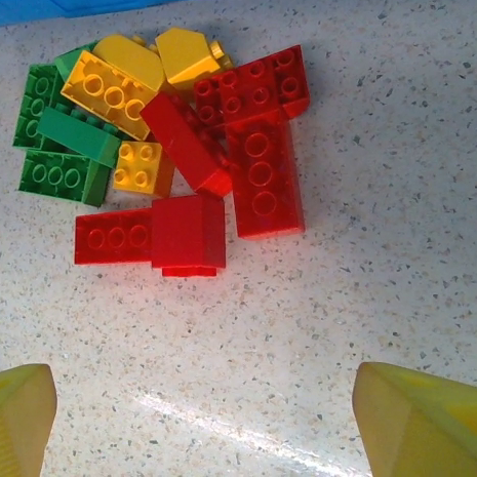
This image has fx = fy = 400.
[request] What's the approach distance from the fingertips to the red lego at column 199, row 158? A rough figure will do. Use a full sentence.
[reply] The forward offset of the red lego at column 199, row 158 from the gripper's fingertips along the gripper's axis is 6 inches.
